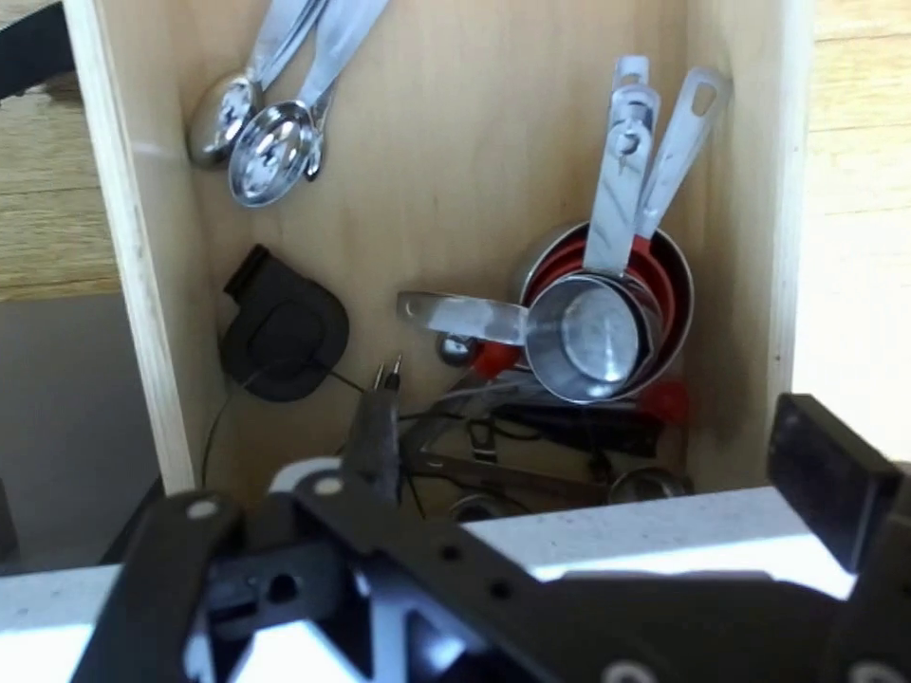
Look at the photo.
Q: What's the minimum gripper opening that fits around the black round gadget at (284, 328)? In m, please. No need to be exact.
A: 0.05 m
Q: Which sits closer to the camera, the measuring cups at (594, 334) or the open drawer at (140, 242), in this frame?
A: The open drawer
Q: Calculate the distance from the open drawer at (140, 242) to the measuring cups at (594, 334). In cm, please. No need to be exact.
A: 19 cm
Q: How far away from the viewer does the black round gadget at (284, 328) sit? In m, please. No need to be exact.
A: 0.34 m
